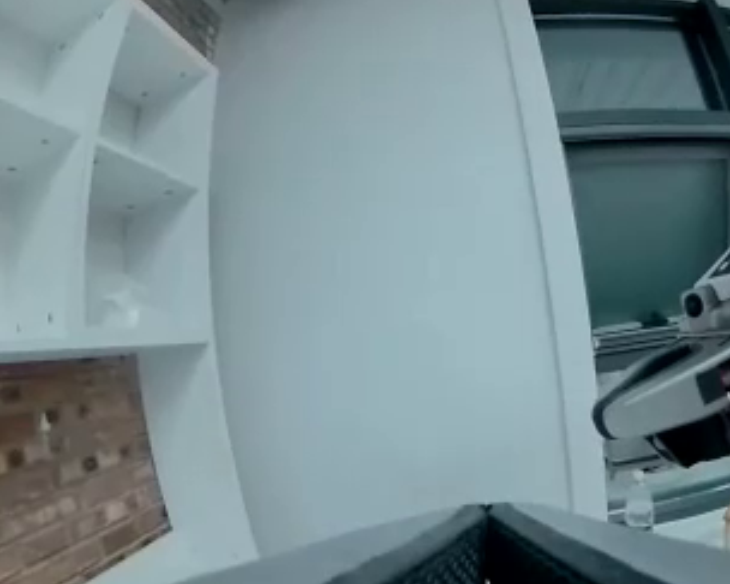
Input: Work out how far the spot at pixel (286, 215) is from the camera's viewpoint.
A) 208.7 centimetres
B) 110.0 centimetres
Output: B
Input: Is the camera closer to the spot at pixel (253, 501) than to the spot at pixel (152, 255)?
A) No
B) Yes
Output: A
Input: Distance of the spot at pixel (366, 30) from the lens?
A) 111.9 centimetres
B) 29.8 centimetres
C) 57.8 centimetres
Output: A
